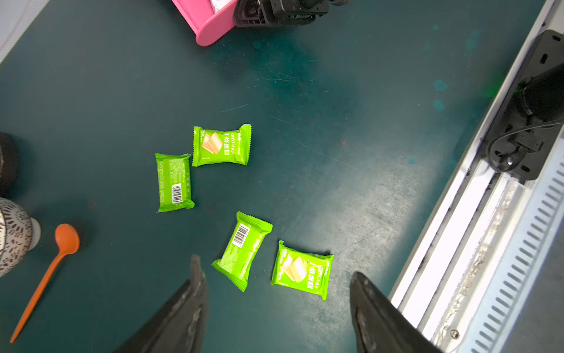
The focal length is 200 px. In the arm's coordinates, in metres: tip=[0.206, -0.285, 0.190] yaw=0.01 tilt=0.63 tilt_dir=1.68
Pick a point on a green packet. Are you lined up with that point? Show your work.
Green packet: pixel (251, 229)
Where the gripper would land if lowered vertically: (289, 231)
Error right in the image ≈ -0.049 m
Error up in the image ≈ 0.004 m
Image right, in the arm's axes = (cos(yaw), sin(yaw)) = (cos(0.01), sin(0.01)) = (1.000, 0.010)
Image up, in the arm's axes = (-sin(yaw), cos(yaw)) = (-0.010, 1.000)
Move = error right · image right + error up · image up = -0.049 · (1.000, 0.010) + 0.004 · (-0.010, 1.000) = (-0.049, 0.004) m
Target = tip + move = (0.206, -0.285) + (-0.049, 0.004) = (0.157, -0.281) m
Distance to move = √((-0.049)² + 0.004²) = 0.049 m
Lined up (within 0.02 m)? 0.049 ≥ 0.02, so no
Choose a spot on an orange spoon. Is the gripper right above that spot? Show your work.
Orange spoon: pixel (65, 233)
Where the gripper would land if lowered vertically: (289, 231)
Error right in the image ≈ -0.314 m
Error up in the image ≈ -0.001 m
Image right, in the arm's axes = (cos(yaw), sin(yaw)) = (cos(0.01), sin(0.01)) = (1.000, 0.010)
Image up, in the arm's axes = (-sin(yaw), cos(yaw)) = (-0.010, 1.000)
Move = error right · image right + error up · image up = -0.314 · (1.000, 0.010) + (-0.001) · (-0.010, 1.000) = (-0.314, -0.004) m
Target = tip + move = (0.206, -0.285) + (-0.314, -0.004) = (-0.108, -0.289) m
Distance to move = √((-0.314)² + (-0.004)²) = 0.314 m
Lined up (within 0.02 m)? 0.314 ≥ 0.02, so no
